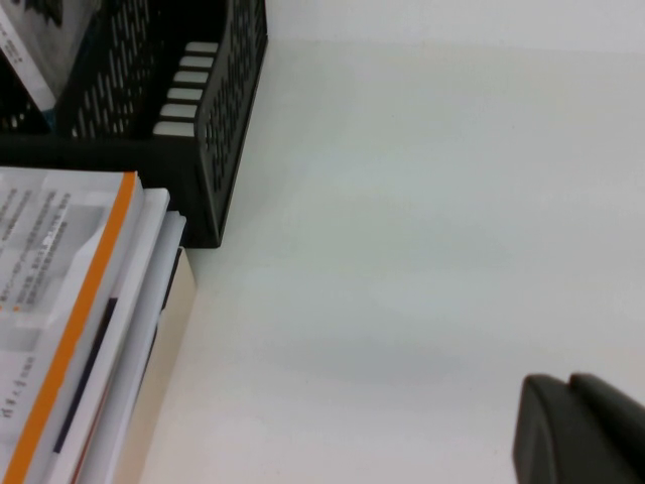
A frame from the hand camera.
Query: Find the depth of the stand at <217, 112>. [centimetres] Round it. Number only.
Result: 40
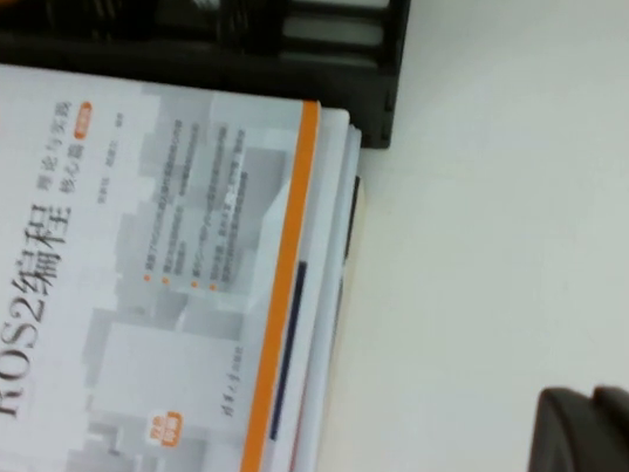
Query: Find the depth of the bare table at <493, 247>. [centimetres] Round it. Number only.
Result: 40
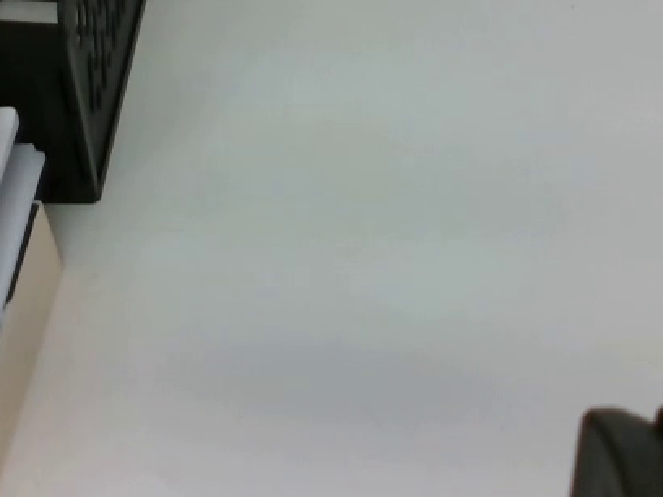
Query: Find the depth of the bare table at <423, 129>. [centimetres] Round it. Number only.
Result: 45
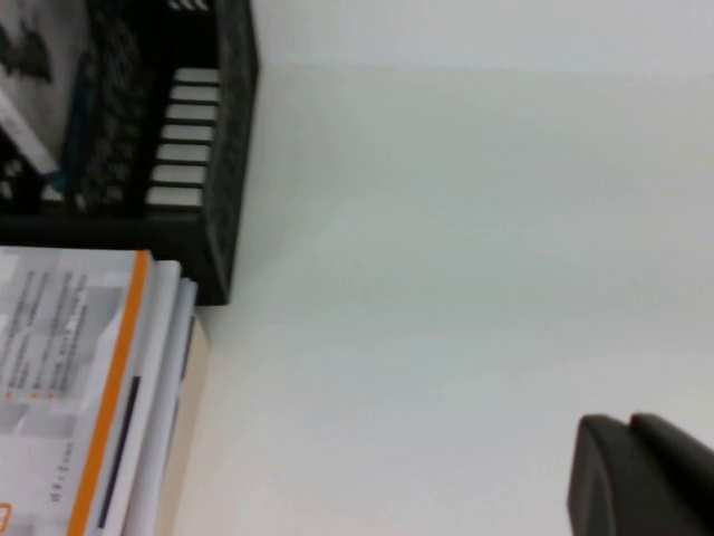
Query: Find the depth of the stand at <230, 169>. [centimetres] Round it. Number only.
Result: 49
